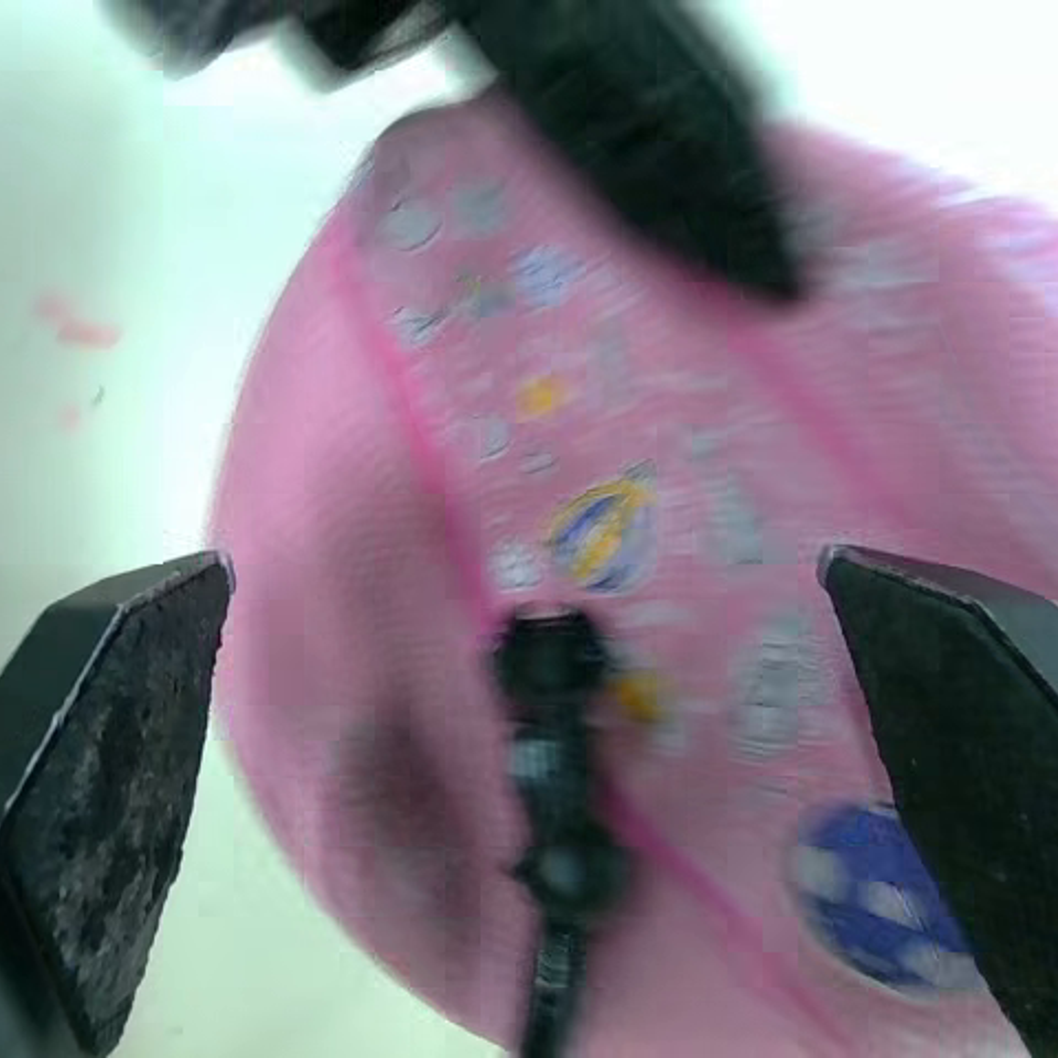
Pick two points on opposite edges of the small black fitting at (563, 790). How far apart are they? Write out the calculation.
Real size ~ 4.8 cm
Endpoints: (551, 613), (577, 989)
Size in pixels = sqrt((577 - 551)**2 + (989 - 613)**2) = 377 px
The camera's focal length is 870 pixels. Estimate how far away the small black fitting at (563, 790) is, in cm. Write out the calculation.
Depth = focal length * real size / size in pixels = 870 * 4.8 / 377 = 11.1 cm
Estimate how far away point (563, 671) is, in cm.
11.9
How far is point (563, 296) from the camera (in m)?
0.126
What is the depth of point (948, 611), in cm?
7.5
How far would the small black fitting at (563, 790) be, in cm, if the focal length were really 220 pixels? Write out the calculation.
Depth = focal length * real size / size in pixels = 220 * 4.8 / 377 = 2.8 cm
